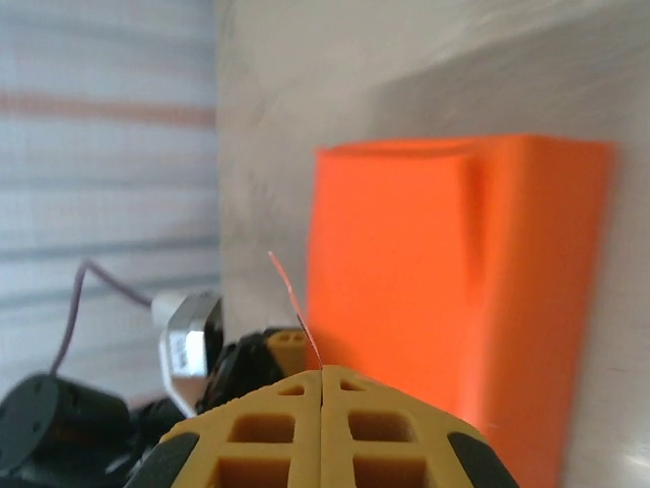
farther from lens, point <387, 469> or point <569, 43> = point <569, 43>
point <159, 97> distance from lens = 65.5 cm
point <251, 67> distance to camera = 51.6 cm
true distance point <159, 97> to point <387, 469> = 71.1 cm
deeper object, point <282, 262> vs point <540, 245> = point <282, 262>
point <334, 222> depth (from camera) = 23.9 cm
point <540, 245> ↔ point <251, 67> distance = 46.4 cm
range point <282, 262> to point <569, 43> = 35.6 cm
